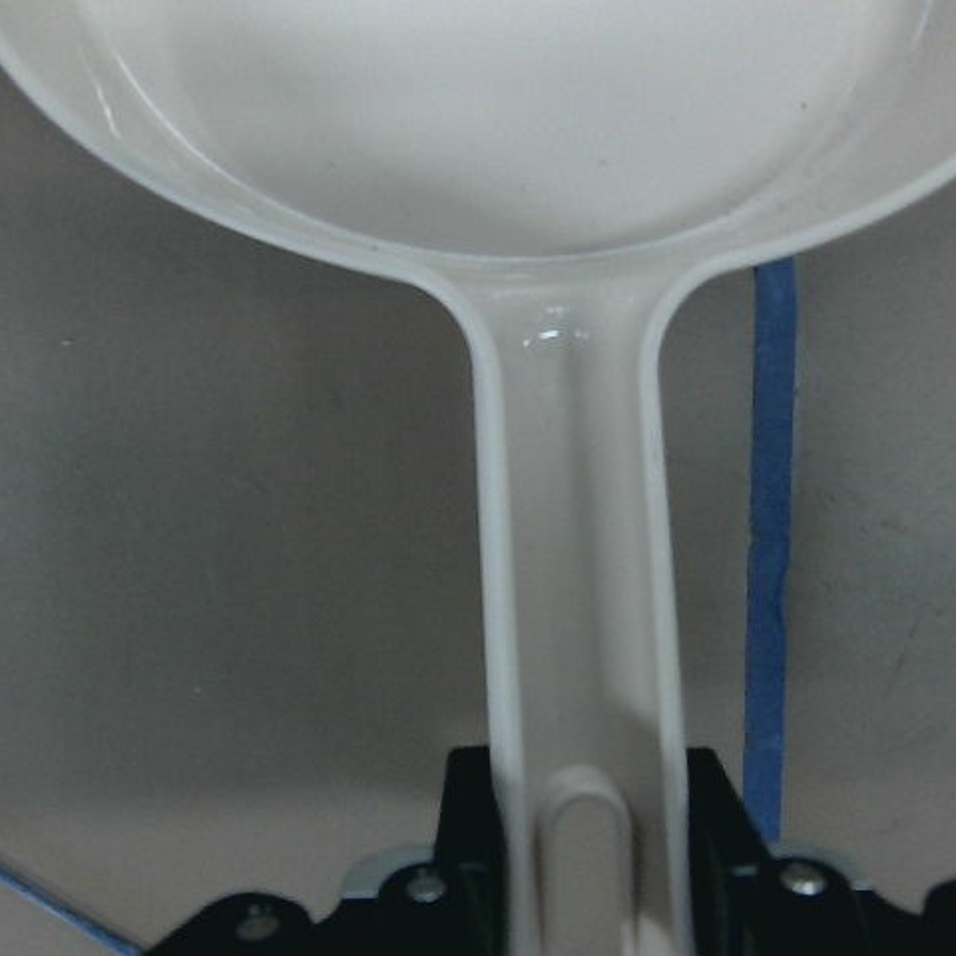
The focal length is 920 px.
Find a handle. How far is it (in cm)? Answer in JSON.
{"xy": [574, 522], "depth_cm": 15.0}
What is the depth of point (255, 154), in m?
0.195
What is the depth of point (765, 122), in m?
0.195
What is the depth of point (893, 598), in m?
0.227
